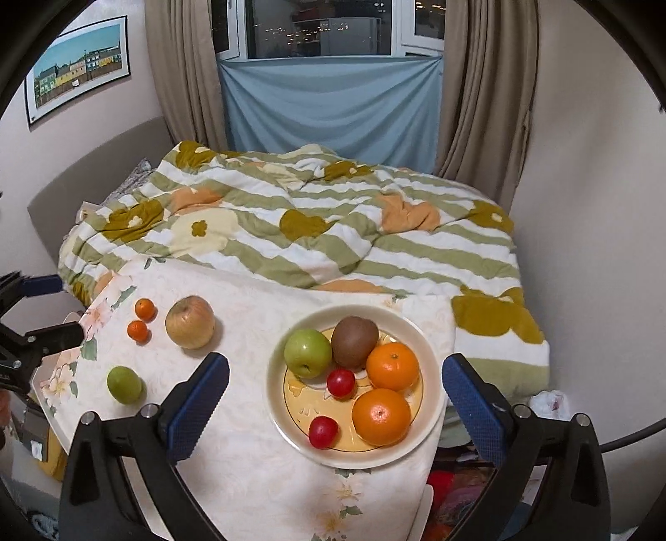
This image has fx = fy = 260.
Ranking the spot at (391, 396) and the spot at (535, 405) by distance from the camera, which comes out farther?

the spot at (535, 405)

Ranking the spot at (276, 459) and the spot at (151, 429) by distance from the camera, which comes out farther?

the spot at (276, 459)

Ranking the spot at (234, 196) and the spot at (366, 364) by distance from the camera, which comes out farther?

the spot at (234, 196)

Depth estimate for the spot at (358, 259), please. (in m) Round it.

approx. 0.70 m

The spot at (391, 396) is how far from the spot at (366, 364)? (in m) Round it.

approx. 0.05 m

